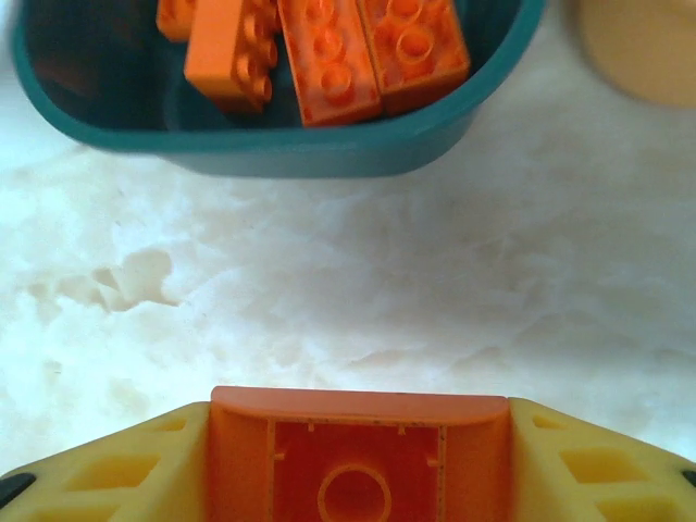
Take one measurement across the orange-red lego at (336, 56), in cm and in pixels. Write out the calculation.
Real size ≈ 3.1 cm
Opposite edges: (291, 66), (368, 50)
Apparent size = √((368 − 291)² + (66 − 50)²) = 79 px
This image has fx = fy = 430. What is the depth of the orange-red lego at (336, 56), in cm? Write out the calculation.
Depth = focal length × real size ÷ apparent size = 430 × 3.1 ÷ 79 = 16.9 cm
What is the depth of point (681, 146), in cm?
15.6
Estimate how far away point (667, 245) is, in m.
0.153
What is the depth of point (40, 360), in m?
0.197
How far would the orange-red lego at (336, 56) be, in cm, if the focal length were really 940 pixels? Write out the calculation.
Depth = focal length × real size ÷ apparent size = 940 × 3.1 ÷ 79 = 36.9 cm
